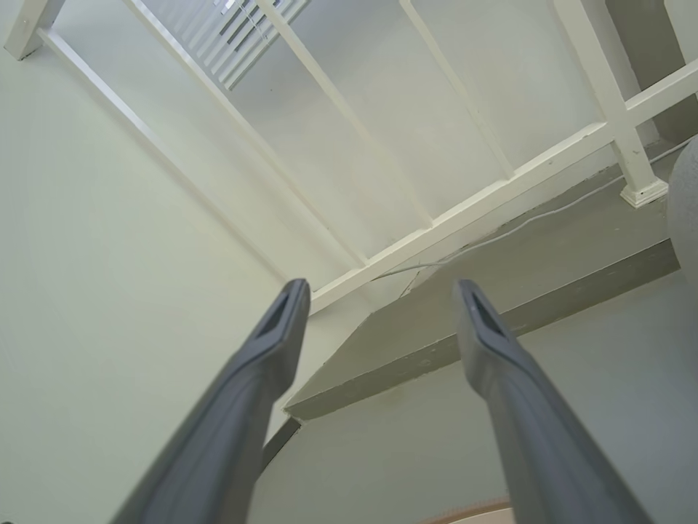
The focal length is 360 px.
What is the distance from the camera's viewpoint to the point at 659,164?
69.0 centimetres

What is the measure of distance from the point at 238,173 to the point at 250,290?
29.8 centimetres

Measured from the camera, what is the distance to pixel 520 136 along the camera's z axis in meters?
0.857

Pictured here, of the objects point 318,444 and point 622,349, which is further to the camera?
point 318,444

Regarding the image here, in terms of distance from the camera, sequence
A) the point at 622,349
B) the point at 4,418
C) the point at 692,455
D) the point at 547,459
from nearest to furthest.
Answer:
the point at 547,459, the point at 692,455, the point at 622,349, the point at 4,418

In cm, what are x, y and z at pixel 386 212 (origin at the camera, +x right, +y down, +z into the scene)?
(11.0, -14.3, 102.9)

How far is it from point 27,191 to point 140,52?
15.04 inches

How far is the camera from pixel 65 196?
2.478 ft

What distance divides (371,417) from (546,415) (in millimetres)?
841

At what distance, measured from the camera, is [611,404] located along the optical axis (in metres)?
0.498

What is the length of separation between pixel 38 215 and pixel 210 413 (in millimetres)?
910

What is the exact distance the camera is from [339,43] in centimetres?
82.6

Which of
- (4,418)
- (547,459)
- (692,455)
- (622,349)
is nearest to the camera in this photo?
(547,459)

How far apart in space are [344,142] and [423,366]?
0.602 metres

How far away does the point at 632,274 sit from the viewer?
1.940 ft

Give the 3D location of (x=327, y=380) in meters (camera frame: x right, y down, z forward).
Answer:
(-0.055, 0.314, 0.947)

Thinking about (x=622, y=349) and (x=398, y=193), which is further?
(x=398, y=193)

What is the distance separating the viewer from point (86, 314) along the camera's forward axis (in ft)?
2.572

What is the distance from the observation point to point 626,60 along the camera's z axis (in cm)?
74.7

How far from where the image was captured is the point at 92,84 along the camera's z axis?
29.07 inches

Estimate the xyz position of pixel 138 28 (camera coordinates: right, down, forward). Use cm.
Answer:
(-47.5, -52.7, 80.3)

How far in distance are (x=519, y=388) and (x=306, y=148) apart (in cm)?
97.3

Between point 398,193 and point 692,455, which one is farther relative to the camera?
point 398,193
